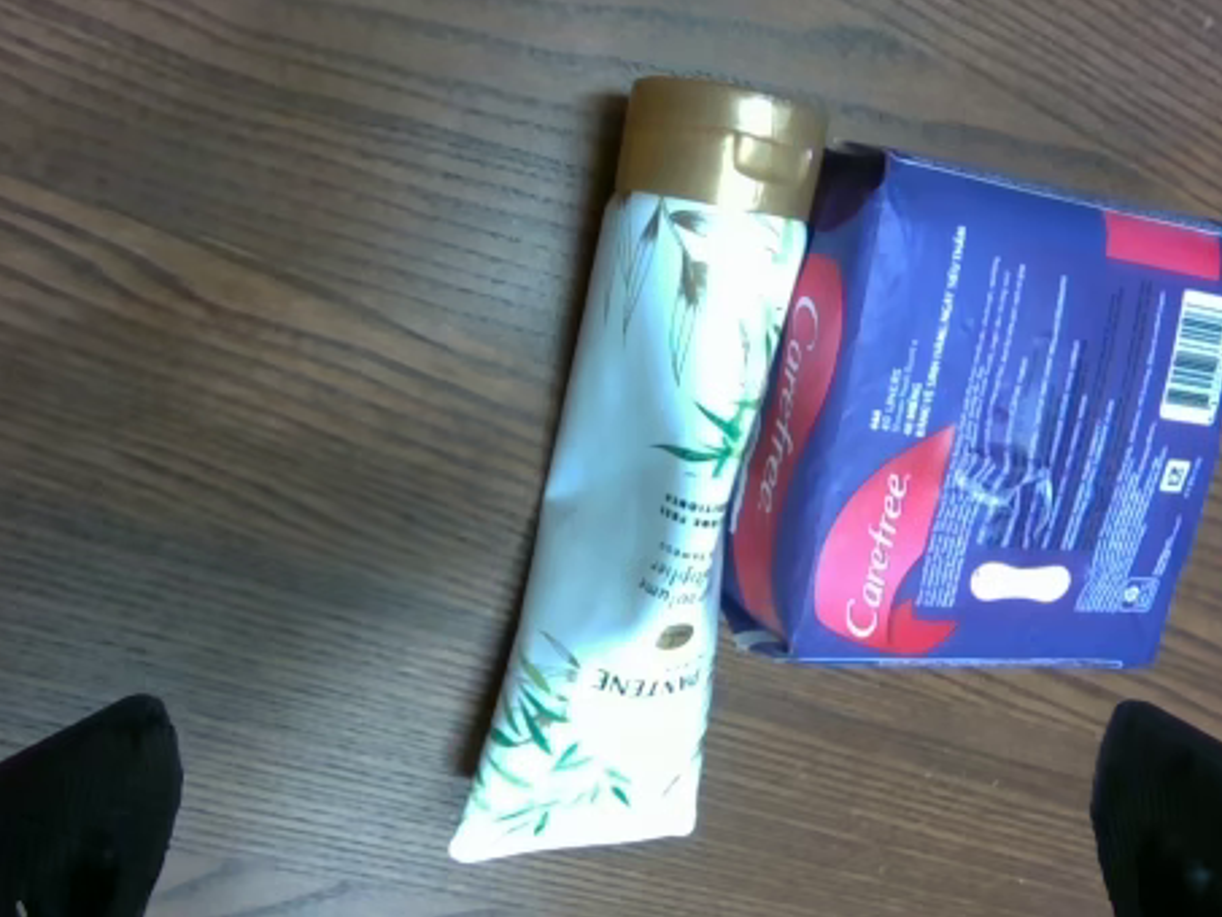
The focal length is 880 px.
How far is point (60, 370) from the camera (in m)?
0.210
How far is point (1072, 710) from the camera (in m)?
0.307
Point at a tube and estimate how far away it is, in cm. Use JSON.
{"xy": [594, 751], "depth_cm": 22.8}
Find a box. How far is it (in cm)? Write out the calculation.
Position in the image: (964, 516)
Edges: (934, 666), (1039, 189)
Span in pixels = √((1039 − 934)² + (666 − 189)²) = 488 px
Actual span ≈ 11.8 cm
Depth = focal length × actual span / span in pixels = 880 × 11.8 / 488 = 21.3 cm
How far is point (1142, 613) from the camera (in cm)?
23.5
